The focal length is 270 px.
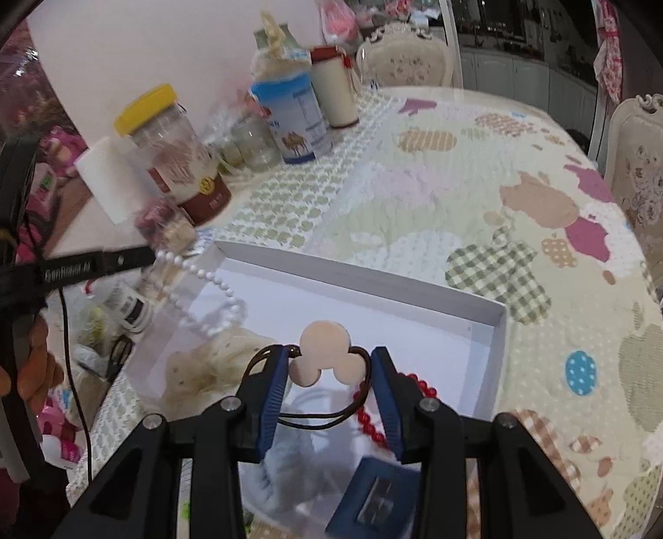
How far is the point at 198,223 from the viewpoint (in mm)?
433

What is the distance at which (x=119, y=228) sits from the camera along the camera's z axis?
322 mm

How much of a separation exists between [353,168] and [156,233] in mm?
327

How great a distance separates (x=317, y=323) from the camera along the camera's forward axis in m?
0.126

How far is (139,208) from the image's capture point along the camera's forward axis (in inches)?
14.50

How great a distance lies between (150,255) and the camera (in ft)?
0.620

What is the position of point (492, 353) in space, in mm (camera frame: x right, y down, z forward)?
(129, 65, 177)

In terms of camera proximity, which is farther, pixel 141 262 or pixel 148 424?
pixel 141 262

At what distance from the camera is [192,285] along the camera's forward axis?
30.8cm

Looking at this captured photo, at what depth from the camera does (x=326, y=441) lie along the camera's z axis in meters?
0.174

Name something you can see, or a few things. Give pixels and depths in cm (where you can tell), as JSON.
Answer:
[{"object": "cream scrunchie", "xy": [216, 361], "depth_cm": 20.3}, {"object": "pink hair tie", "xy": [325, 353]}, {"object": "white box", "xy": [491, 335], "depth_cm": 19.1}, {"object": "small blue box", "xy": [373, 501], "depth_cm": 11.9}, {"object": "red bead bracelet", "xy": [373, 423]}]

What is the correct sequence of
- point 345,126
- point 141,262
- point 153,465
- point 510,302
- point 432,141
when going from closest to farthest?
point 153,465 → point 141,262 → point 510,302 → point 432,141 → point 345,126

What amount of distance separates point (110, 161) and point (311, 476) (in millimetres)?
502

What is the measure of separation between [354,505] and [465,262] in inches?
9.20

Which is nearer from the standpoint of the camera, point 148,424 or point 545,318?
point 148,424

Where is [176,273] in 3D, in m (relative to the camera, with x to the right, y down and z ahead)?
(-0.242, 0.003, 0.369)

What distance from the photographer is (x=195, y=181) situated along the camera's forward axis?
0.386 m

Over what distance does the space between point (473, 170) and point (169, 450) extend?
43.5 cm
